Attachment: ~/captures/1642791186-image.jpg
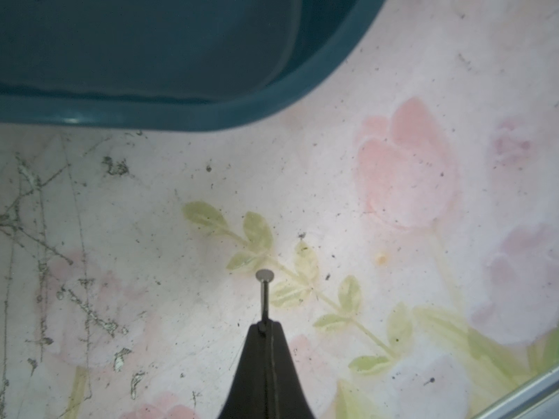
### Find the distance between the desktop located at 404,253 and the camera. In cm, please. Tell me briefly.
Around 14.2 centimetres.

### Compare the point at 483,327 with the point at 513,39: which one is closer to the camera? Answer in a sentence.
The point at 513,39 is closer to the camera.

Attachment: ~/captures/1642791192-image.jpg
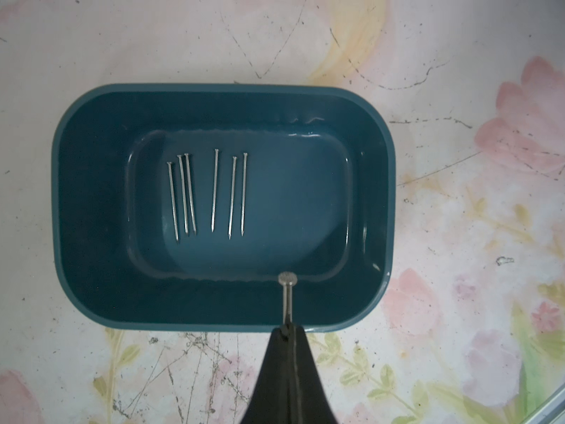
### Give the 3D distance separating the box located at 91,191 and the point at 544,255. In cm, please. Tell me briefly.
approx 42.5 centimetres

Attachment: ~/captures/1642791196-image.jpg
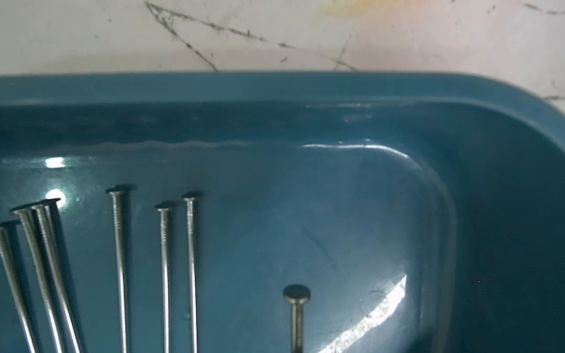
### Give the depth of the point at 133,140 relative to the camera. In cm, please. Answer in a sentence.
The camera is 12.9 centimetres from the point at 133,140.

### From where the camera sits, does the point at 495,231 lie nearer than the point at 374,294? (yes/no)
yes

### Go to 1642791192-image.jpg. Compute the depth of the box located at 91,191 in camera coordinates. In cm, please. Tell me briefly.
Roughly 19.6 centimetres from the viewpoint.

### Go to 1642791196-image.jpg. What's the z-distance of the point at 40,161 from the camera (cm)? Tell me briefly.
About 13.3 centimetres.

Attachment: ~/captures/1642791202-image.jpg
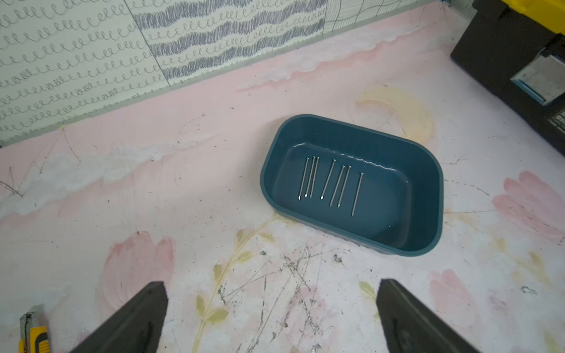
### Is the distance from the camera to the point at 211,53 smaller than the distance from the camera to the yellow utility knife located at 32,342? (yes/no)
no

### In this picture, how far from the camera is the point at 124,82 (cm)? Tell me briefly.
47.1 centimetres.

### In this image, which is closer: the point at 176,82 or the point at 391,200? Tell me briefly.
Should be the point at 391,200.

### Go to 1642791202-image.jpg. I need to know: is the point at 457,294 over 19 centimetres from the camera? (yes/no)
yes

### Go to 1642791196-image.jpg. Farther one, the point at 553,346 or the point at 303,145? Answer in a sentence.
The point at 303,145 is further away.

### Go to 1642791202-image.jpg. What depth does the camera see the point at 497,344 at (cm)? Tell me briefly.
Approximately 29.9 centimetres.

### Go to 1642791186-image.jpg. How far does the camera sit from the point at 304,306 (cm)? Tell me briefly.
About 14.3 centimetres from the camera.

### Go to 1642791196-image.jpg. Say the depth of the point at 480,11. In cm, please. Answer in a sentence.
I'd estimate 13.1 centimetres.

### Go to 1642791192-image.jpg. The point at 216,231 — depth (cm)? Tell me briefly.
Close to 23.6 centimetres.

